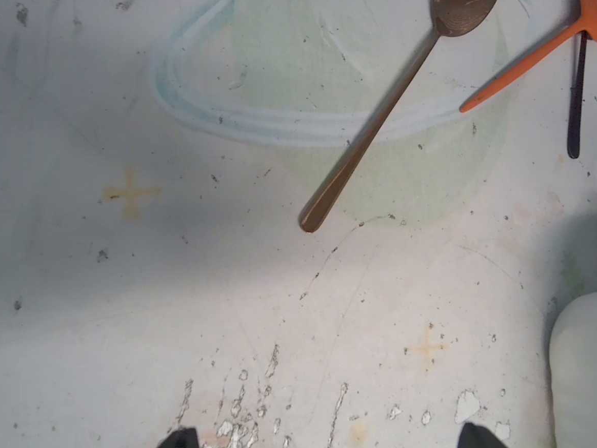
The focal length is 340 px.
Query: Is point column 453, row 65 at less than 0.5 meters from the camera? Return a boolean.
Result: True
Query: What's the 3D distance point column 157, row 111 to point column 281, row 243, in m?
Result: 0.087 meters.
Query: Give me the depth of point column 157, row 111. Measure in m.
Result: 0.177 meters.
Query: Let me check the distance from point column 243, row 217 to point column 353, row 92. Measure in m.
Result: 0.095 meters.
Query: please estimate depth for point column 353, row 92
Measure in m.
Result: 0.203 meters.
Query: what is distance between point column 453, row 65 and point column 308, row 439
Measure in m.
Result: 0.233 meters.
Query: Which object has the greater depth, point column 281, row 243 or point column 579, row 200?
Result: Point column 579, row 200.
Query: Tell me the distance from the viewpoint to point column 243, row 217. Measure in m.
Result: 0.184 meters.
